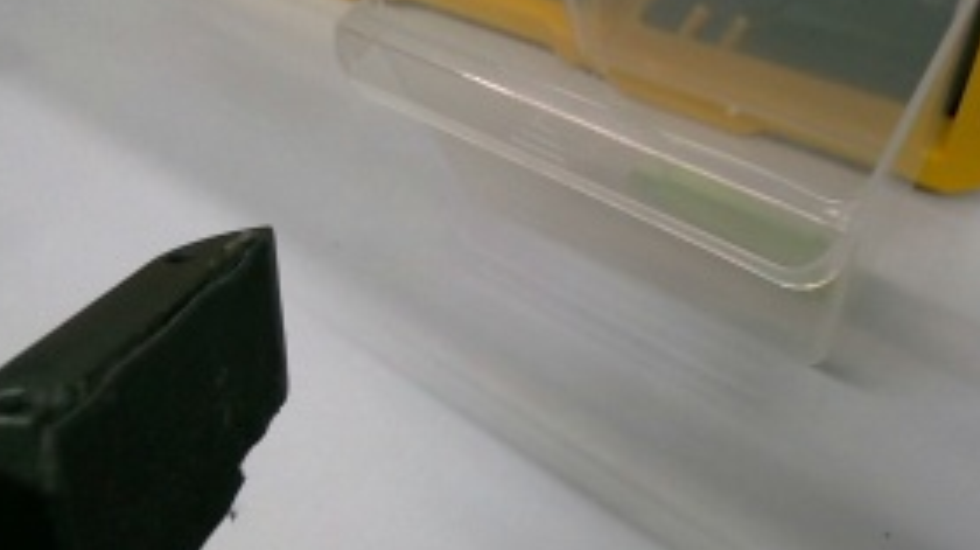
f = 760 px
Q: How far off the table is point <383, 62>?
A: It's 3.9 inches up.
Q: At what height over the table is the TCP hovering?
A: I'd estimate 4.4 inches.
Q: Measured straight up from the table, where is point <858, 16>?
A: Its height is 2.9 inches.
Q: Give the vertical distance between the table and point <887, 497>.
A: It's 0.0 inches up.
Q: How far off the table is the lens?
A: It's 8.2 inches up.
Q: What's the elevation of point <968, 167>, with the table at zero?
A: It's 0.8 inches up.
